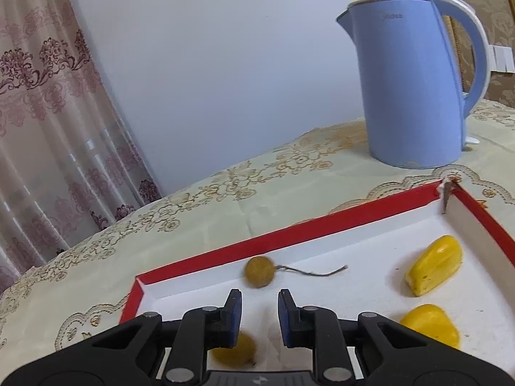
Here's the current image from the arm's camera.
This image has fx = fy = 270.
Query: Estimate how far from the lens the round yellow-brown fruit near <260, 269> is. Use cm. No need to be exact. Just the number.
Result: 21
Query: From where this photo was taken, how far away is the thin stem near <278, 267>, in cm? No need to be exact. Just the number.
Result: 23
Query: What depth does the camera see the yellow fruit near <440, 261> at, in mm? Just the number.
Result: 151
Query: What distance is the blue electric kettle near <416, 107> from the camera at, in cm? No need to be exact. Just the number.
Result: 26
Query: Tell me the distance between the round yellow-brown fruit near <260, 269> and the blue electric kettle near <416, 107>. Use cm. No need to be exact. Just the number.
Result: 26
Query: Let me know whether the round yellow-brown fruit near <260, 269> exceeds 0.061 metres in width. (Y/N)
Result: N
